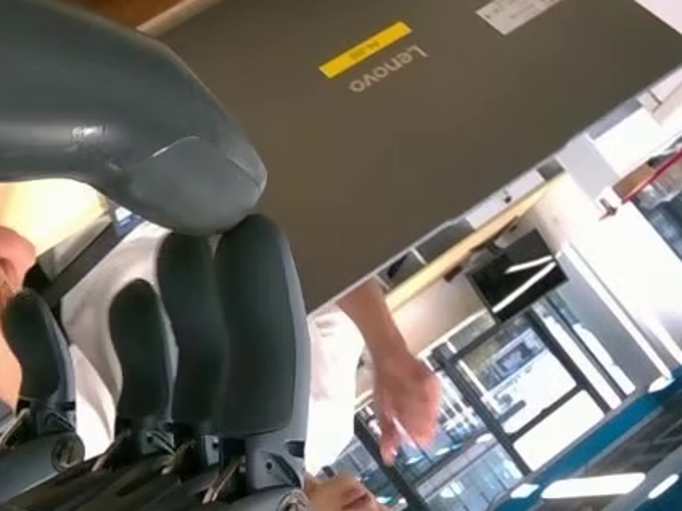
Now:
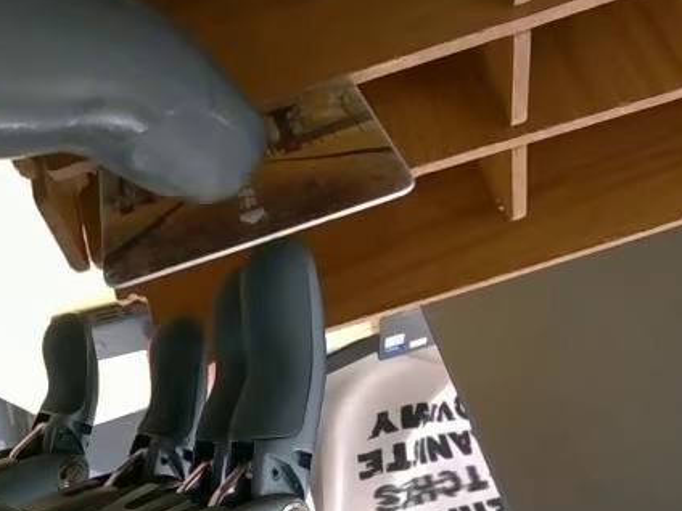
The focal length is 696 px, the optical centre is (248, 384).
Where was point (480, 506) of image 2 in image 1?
hidden
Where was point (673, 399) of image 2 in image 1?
[304, 156]
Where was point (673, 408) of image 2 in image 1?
[305, 162]
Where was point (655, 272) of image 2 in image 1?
[275, 77]
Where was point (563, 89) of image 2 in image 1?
out of view
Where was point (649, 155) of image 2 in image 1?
out of view
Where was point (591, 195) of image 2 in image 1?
out of view
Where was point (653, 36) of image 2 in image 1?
out of view
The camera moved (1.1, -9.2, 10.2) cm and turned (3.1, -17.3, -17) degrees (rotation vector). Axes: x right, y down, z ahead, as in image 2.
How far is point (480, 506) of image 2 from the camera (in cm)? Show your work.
In image 1: hidden, so can't triangulate
Estimated depth ≈ 88.7 cm
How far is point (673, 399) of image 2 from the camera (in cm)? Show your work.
In image 1: (304, 156)
Lens distortion: small
Without the rotation = (304, 156) rotated by (-3.1, 17.3, 17) degrees = (588, 239)
Parallax in y = 239 − 399 = -160 px
Pixels from centre = 239 − 384 = -145 px
Depth = (focal length × move down − pixels from centre × move ahead) ÷ parallax = (696 × (-9.2) − (-145) × 10.2) ÷ (-160) = (-6403.2 − (-1479)) ÷ (-160) = -4924.2 ÷ (-160) = 30.8 cm
